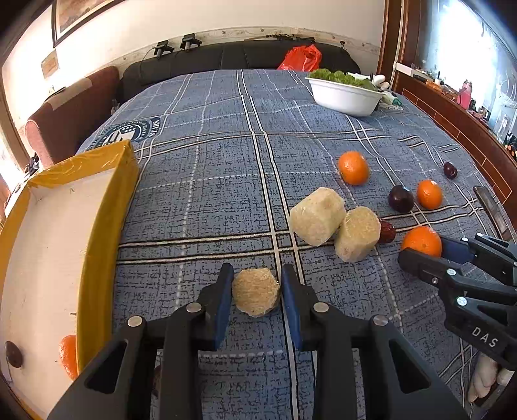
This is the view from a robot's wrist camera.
Bucketing x into two bins where bin 0 is the left half, which does the dark fruit near 401,200 fall in, column 0 or column 1?

column 1

If someone pokes the left side of the pale beige peeled fruit near 320,213 from the camera's perspective, does it slide closer or farther with respect to the dark fruit near 401,200?

closer

